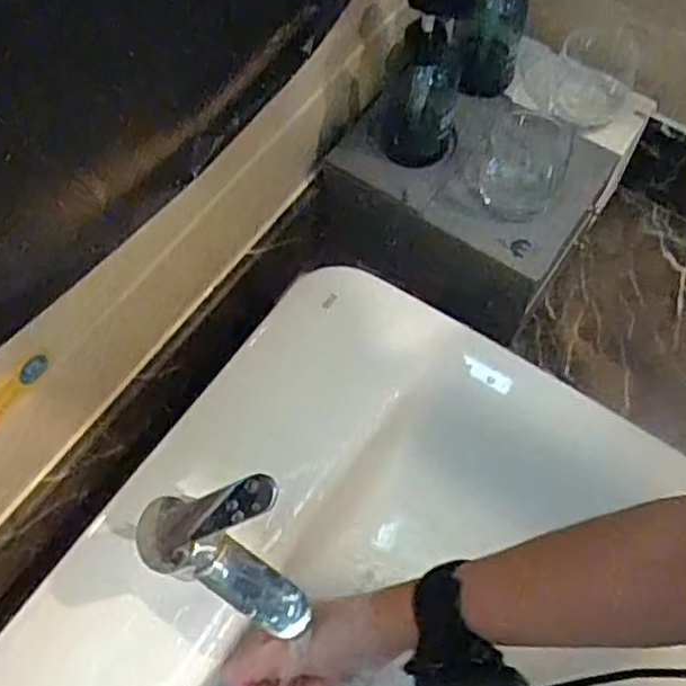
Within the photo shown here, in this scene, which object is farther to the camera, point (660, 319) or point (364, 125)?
point (660, 319)

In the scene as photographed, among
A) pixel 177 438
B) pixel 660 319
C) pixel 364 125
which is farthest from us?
pixel 660 319

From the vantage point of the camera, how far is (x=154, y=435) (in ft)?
2.253

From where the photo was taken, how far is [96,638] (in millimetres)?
551

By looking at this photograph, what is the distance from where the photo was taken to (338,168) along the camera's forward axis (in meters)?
0.693

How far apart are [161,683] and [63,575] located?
10.5 centimetres

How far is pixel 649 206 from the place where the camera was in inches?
30.91

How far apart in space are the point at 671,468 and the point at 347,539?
28.2cm

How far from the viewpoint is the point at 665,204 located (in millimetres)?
782

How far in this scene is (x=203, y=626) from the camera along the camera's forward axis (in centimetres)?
56.0

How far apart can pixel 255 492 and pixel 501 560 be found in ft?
0.539

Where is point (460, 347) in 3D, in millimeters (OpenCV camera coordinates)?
(102, 4, 654)

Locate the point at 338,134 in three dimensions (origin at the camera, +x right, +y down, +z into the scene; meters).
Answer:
(-0.004, -0.193, 0.699)

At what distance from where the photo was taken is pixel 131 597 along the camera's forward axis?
1.836ft

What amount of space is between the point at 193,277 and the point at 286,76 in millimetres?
249

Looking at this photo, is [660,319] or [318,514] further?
[660,319]

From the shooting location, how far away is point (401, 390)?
662mm

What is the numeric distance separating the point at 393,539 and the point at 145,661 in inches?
9.02

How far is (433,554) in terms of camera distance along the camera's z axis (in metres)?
0.677

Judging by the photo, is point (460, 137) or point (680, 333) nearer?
point (460, 137)

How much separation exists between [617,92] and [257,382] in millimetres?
433

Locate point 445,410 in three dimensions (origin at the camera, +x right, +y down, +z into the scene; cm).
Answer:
(8.9, 5.8, 65.9)

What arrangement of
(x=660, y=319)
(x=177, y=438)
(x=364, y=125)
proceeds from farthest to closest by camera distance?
(x=660, y=319) → (x=364, y=125) → (x=177, y=438)
